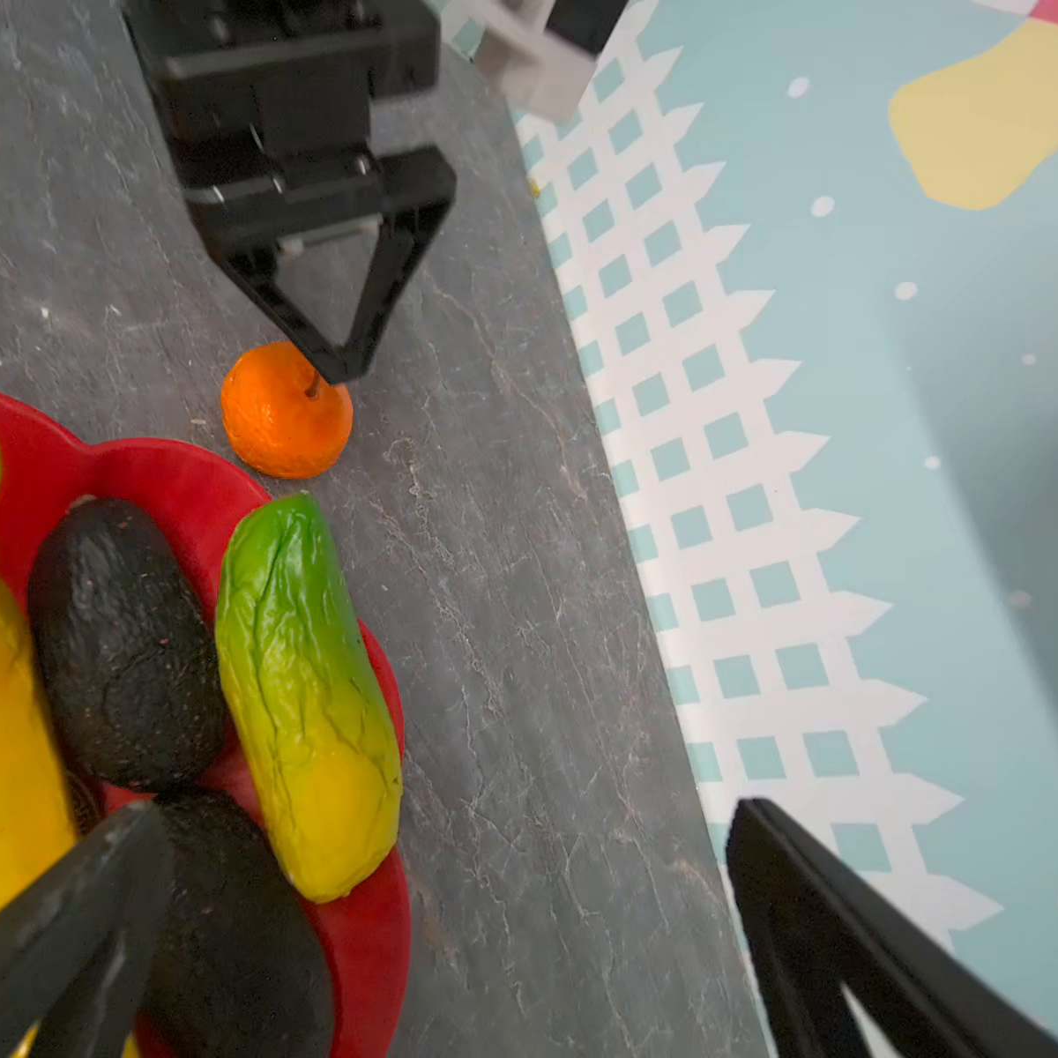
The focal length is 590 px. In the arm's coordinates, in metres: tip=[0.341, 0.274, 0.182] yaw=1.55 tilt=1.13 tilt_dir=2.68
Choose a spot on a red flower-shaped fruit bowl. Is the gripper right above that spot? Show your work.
Red flower-shaped fruit bowl: at (175, 479)
Going straight down, the gripper lands at: (106, 843)
Offset right in the picture ≈ -0.016 m (as if seen from straight overhead; perspective puts the point's pixel right of the landing spot)
Offset up in the picture ≈ 0.112 m
Picture right, in the arm's axes = (cos(yaw), sin(yaw)) = (cos(1.55), sin(1.55)) = (0.021, 1.000)
Picture up, in the arm's axes = (-sin(yaw), cos(yaw)) = (-1.000, 0.021)
Move = offset right × picture right + offset up × picture up = -0.016 × (0.021, 1.000) + 0.112 × (-1.000, 0.021) = (-0.112, -0.014) m
New position = tip + move = (0.341, 0.274) + (-0.112, -0.014) = (0.229, 0.260) m
Length of the move = √((-0.112)² + (-0.014)²) = 0.113 m
Lined up (within 0.02 m)? 0.113 ≥ 0.02, so no
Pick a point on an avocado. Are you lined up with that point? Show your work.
Avocado: at (122, 641)
Going straight down, the gripper lands at: (106, 843)
Offset right in the picture ≈ -0.023 m (as if seen from straight overhead; perspective puts the point's pixel right of the landing spot)
Offset up in the picture ≈ 0.052 m
Picture right, in the arm's axes = (cos(yaw), sin(yaw)) = (cos(1.55), sin(1.55)) = (0.021, 1.000)
Picture up, in the arm's axes = (-sin(yaw), cos(yaw)) = (-1.000, 0.021)
Move = offset right × picture right + offset up × picture up = -0.023 × (0.021, 1.000) + 0.052 × (-1.000, 0.021) = (-0.052, -0.022) m
New position = tip + move = (0.341, 0.274) + (-0.052, -0.022) = (0.289, 0.252) m
Length of the move = √((-0.052)² + (-0.022)²) = 0.056 m
Lined up (within 0.02 m)? 0.056 ≥ 0.02, so no
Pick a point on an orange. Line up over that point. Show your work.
Orange: at (287, 416)
Going straight down, the gripper lands at: (106, 843)
Offset right in the picture ≈ 0.025 m
Offset up in the picture ≈ 0.160 m
Picture right, in the arm's axes = (cos(yaw), sin(yaw)) = (cos(1.55), sin(1.55)) = (0.021, 1.000)
Picture up, in the arm's axes = (-sin(yaw), cos(yaw)) = (-1.000, 0.021)
Move = offset right × picture right + offset up × picture up = 0.025 × (0.021, 1.000) + 0.160 × (-1.000, 0.021) = (-0.159, 0.028) m
New position = tip + move = (0.341, 0.274) + (-0.159, 0.028) = (0.182, 0.302) m
Length of the move = √((-0.159)² + 0.028²) = 0.161 m
Lined up before moving (within 0.02 m)? 0.161 ≥ 0.02, so no
